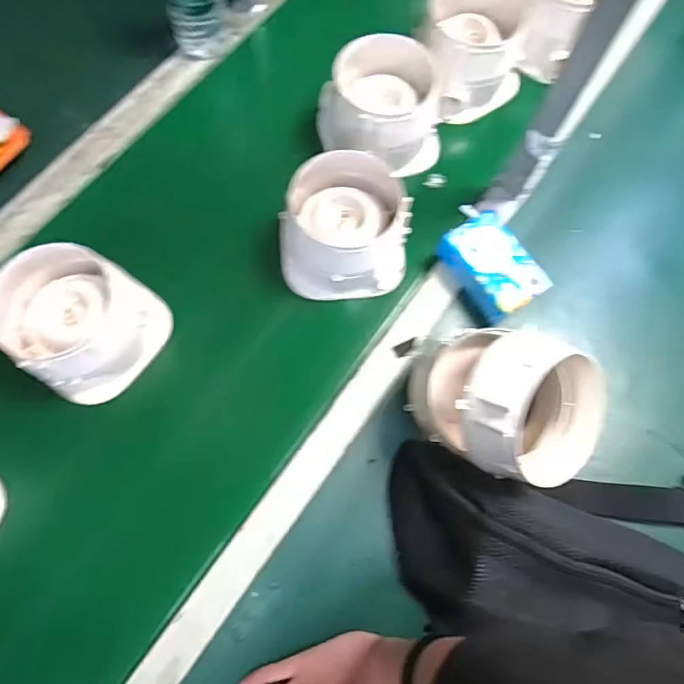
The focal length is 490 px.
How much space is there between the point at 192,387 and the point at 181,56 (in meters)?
0.434

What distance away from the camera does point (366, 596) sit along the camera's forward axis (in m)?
0.462

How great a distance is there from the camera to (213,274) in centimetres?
55.7

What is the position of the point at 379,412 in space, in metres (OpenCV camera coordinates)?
(0.039, 0.074, 0.515)

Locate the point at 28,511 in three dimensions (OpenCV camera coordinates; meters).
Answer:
(-0.315, 0.171, 0.490)

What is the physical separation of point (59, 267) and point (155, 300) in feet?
0.322

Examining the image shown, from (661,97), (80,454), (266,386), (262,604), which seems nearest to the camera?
(262,604)

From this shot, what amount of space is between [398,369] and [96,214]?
0.384m

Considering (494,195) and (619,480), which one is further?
(494,195)

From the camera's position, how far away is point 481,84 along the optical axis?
1.988 feet

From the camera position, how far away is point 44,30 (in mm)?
744

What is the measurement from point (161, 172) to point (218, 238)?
0.365ft

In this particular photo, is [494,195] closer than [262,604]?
No

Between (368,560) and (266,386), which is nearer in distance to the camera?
(368,560)

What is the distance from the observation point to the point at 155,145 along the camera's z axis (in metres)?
0.606

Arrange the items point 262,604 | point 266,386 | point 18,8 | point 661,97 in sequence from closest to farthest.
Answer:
point 262,604, point 266,386, point 661,97, point 18,8

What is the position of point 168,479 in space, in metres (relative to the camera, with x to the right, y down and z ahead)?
(-0.189, 0.149, 0.531)

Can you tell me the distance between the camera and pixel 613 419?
1.730 ft

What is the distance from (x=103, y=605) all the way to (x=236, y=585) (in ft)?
0.466

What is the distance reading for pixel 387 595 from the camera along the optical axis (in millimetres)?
458

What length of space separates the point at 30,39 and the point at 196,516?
2.441ft

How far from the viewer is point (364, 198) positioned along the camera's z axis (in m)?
0.519

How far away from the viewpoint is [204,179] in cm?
59.4
